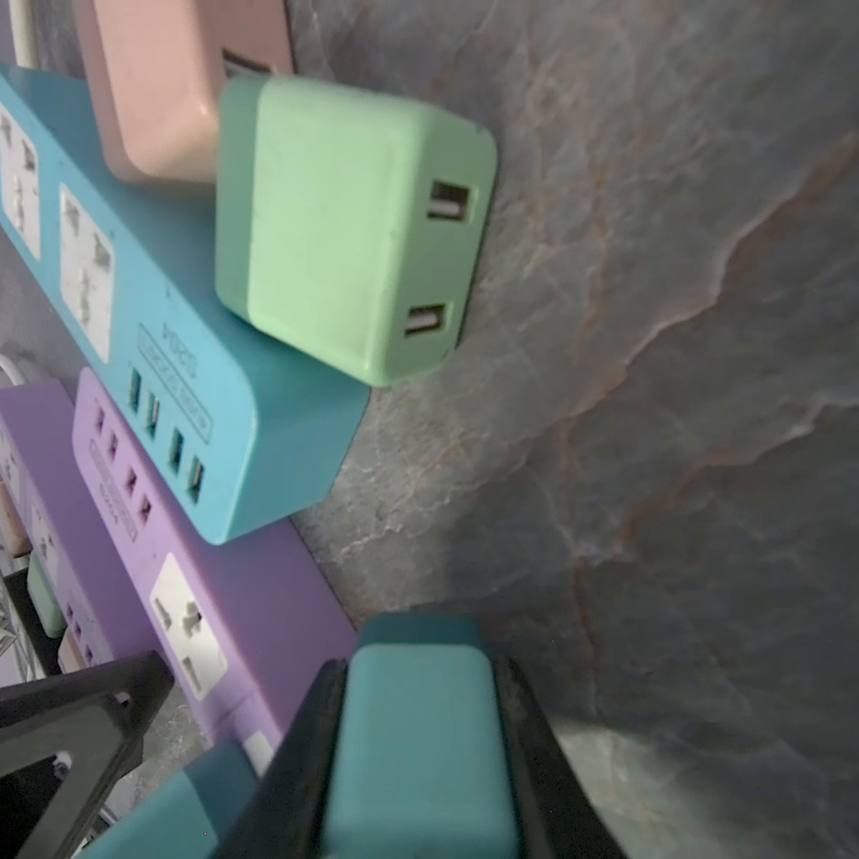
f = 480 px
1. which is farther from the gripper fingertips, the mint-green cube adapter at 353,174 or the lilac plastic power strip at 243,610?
mint-green cube adapter
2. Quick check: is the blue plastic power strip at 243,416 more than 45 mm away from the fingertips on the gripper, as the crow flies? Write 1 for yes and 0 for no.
1
